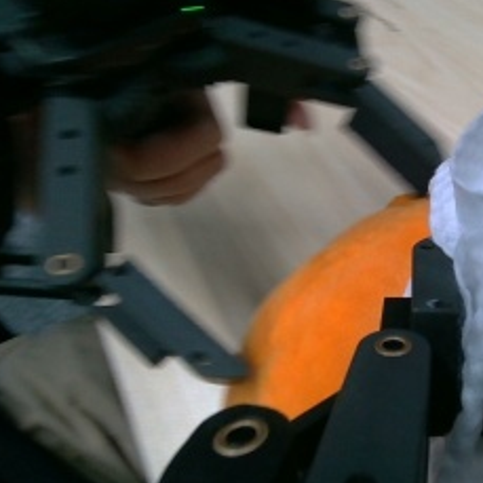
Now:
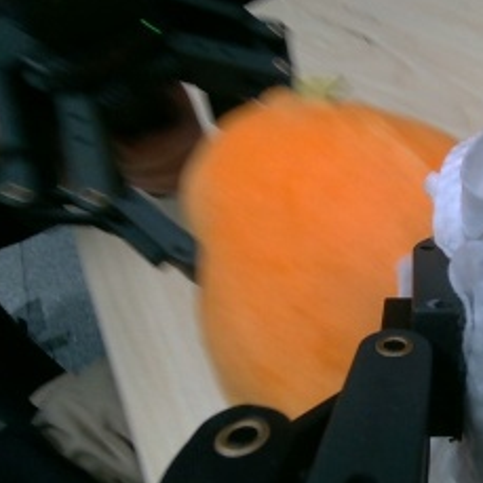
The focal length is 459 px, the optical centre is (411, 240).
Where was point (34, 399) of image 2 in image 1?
out of view
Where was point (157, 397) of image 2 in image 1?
[157, 386]
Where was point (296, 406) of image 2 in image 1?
hidden
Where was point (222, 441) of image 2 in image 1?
on the gripper
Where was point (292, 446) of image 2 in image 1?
on the gripper
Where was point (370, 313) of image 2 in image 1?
hidden
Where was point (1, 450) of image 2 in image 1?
out of view
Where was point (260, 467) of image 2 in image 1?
on the gripper
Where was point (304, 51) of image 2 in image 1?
hidden
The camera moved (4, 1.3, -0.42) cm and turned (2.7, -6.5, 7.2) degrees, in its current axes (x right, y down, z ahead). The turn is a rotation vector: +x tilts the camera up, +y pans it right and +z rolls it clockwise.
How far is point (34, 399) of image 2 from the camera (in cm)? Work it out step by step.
Same point in image 1: out of view, so can't triangulate
Depth by eye ~ 35.1 cm
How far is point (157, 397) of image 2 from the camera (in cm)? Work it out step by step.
Same point in image 1: (157, 386)
Lens distortion: small
Without the rotation = (157, 386) rotated by (-2.7, 6.5, -7.2) degrees = (238, 429)
Disparity in x = 238 - 157 = 81 px
Pixels from centre = 238 - 411 = -173 px
Depth = (focal length * move right - pixels from centre * move ahead) / disparity = (459 * 4 - (-173) * (-0.42)) / 81 = (1836 - 72.66) / 81 = 1763.34 / 81 = 21.8 cm
